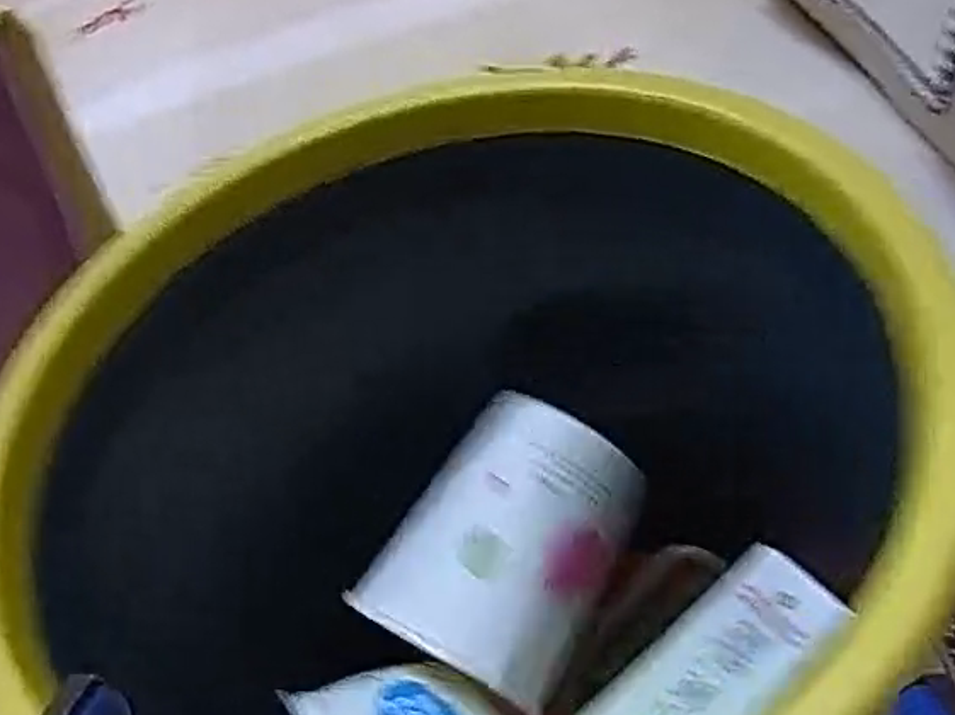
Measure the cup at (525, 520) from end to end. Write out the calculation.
True size ≈ 8.6 cm
Opposite edges: (440, 661), (583, 425)
Size in pixels = √((583 - 440)² + (661 - 425)²) = 276 px
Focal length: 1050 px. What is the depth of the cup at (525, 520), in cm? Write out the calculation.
Distance from the camera = focal length · true size / size in pixels = 1050 · 8.6 / 276 = 32.7 cm
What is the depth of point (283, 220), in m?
0.304
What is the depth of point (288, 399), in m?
0.323
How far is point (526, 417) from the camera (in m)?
0.334
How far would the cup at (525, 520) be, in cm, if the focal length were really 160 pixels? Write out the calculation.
Distance from the camera = focal length · true size / size in pixels = 160 · 8.6 / 276 = 5.0 cm
